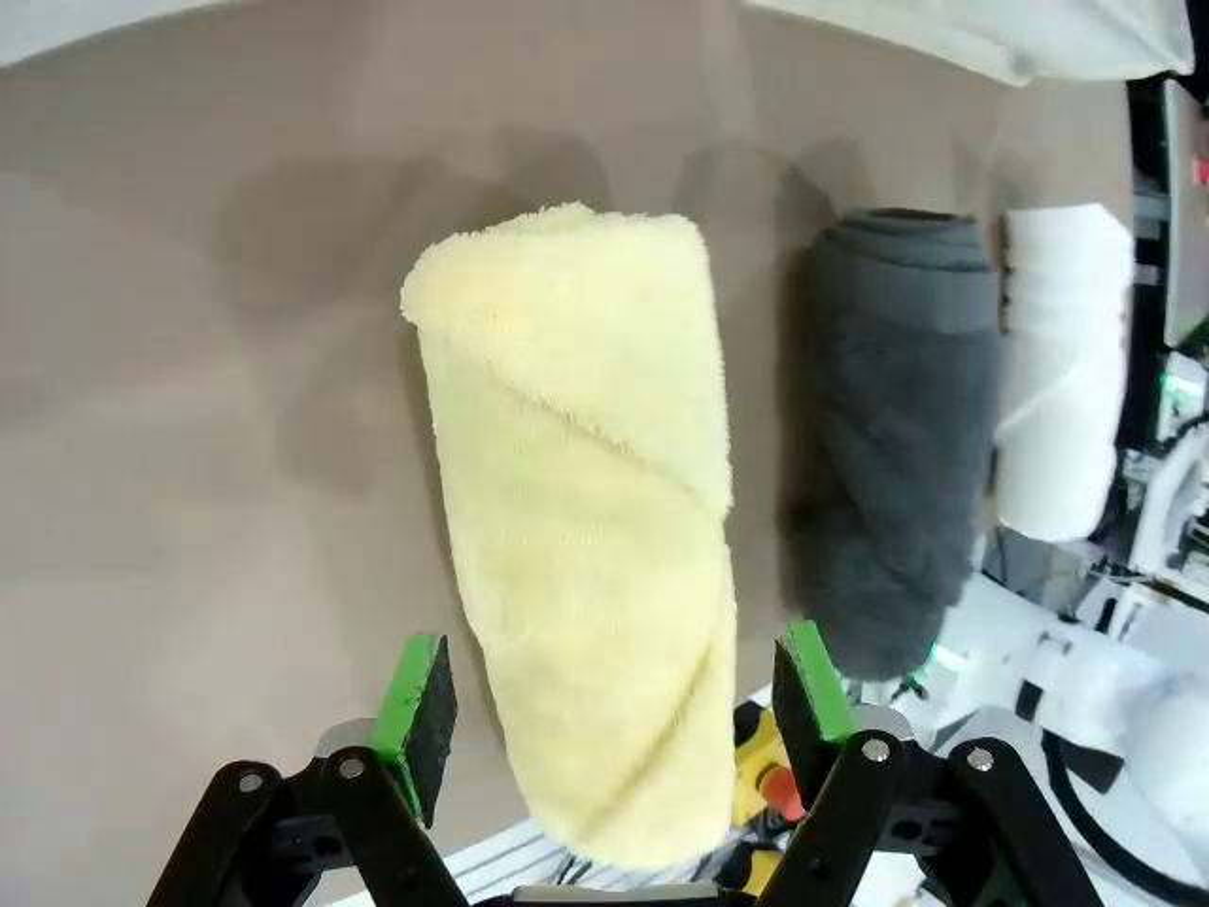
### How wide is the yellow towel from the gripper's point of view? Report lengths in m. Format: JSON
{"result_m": 0.078}

